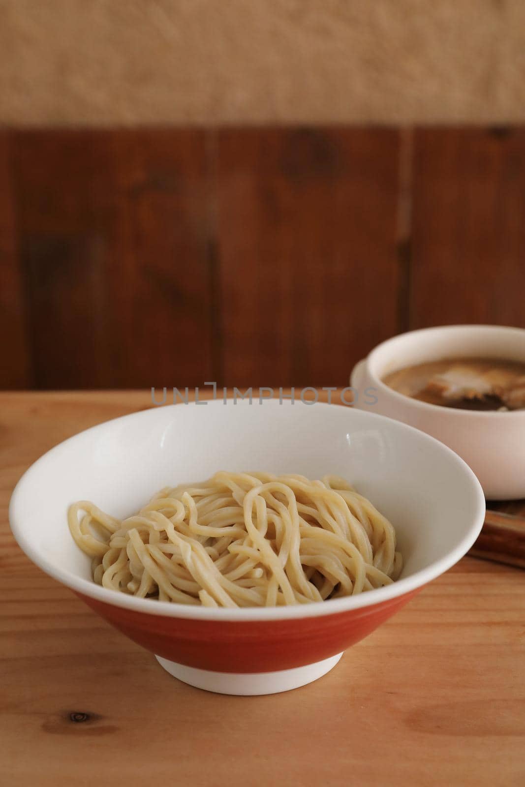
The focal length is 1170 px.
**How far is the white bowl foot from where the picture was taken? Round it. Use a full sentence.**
The white bowl foot lies at roughly 52 cm from the camera.

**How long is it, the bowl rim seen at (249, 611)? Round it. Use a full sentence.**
Taking its longest dimension, the bowl rim seen at (249, 611) measures about 18 cm.

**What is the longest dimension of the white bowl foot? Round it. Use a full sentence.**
Based on the photo, the length of the white bowl foot is estimated at 8 cm.

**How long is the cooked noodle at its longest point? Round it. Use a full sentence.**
Tip to tip, the cooked noodle measures about 15 cm.

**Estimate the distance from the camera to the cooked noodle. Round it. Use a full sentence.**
Looking through the camera, the cooked noodle is about 56 cm away.

